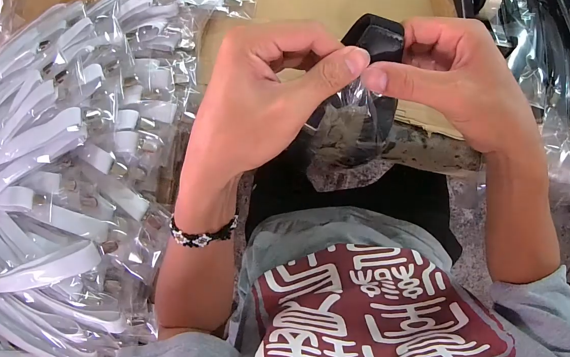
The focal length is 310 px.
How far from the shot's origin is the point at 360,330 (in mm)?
282

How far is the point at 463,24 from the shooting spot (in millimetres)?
159

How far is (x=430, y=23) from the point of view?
6.77 inches

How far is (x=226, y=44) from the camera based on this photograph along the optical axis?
6.61 inches

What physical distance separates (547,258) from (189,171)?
33.5 centimetres

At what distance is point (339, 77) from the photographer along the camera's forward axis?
0.180 meters

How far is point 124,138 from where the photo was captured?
349mm

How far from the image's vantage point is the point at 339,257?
38.4cm

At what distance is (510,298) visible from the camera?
243mm

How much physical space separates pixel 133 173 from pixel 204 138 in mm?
219

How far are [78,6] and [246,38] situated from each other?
0.446 metres

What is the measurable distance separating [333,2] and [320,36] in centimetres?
26.1

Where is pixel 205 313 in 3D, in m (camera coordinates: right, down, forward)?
(-0.078, 0.126, 0.269)

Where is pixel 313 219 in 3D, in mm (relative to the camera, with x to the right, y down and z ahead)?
(43, 65, 487)

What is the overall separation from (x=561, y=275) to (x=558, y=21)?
1.250 feet

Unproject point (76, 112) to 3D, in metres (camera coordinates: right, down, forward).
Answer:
(-0.260, -0.071, 0.315)

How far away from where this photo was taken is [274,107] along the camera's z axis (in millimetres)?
169

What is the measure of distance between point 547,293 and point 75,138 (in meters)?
0.555
